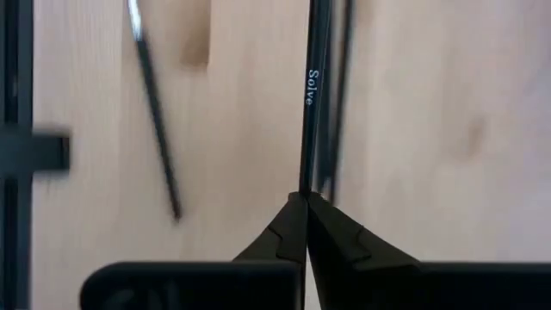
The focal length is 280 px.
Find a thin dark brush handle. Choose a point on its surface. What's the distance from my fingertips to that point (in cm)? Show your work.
Where the fingertips would meet: pixel (304, 205), depth ≈ 10.9 cm
Thin dark brush handle: pixel (142, 46), depth ≈ 15.4 cm
Forward = object depth - fingertip depth = 15.4 - 10.9 = 4.5 cm
Right of the fingertips ≈ -8.5 cm
Down from the fingertips ≈ -8.0 cm
Total distance = √(forward² + right² + down²) = √(4.5² + (-8.5)² + (-8.0)²) = 12.5 cm
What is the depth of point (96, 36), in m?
0.150
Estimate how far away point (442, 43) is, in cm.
18.2
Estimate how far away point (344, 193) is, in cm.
18.0
